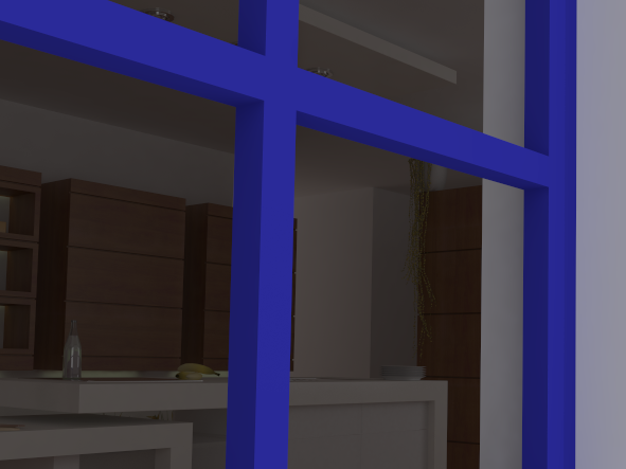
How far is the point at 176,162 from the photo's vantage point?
23.3 feet

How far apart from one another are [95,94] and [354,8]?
221cm

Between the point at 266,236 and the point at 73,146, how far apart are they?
20.0ft

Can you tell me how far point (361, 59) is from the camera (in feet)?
15.2

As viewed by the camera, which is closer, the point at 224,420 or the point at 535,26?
the point at 535,26

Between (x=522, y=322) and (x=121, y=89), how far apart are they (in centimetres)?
512

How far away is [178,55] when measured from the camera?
60 centimetres

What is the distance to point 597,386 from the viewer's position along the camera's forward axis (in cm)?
92

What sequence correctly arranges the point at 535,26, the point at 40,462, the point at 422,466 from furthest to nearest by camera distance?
the point at 422,466
the point at 40,462
the point at 535,26

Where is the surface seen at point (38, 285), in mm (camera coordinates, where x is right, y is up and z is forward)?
(-1754, -331, 6161)

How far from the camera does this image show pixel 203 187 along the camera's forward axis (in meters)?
7.27

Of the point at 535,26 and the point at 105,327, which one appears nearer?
the point at 535,26

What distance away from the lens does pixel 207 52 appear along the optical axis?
0.61 meters

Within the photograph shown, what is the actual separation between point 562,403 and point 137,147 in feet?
20.3

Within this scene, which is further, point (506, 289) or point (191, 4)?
point (191, 4)

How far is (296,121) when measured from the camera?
0.70m

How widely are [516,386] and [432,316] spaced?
16.5 ft

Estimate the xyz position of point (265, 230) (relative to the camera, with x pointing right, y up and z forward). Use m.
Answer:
(-0.03, 0.00, 0.64)

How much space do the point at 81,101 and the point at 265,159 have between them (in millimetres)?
5712

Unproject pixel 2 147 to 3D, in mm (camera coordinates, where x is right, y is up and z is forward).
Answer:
(-1946, 540, 6116)

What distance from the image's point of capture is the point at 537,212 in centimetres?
92

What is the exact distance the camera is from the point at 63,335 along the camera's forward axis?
591 cm

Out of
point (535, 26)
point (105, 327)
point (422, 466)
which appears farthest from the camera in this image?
point (105, 327)
